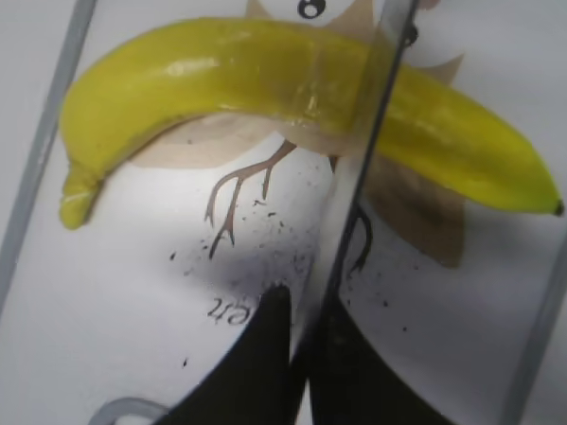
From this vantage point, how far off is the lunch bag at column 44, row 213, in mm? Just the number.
not in view
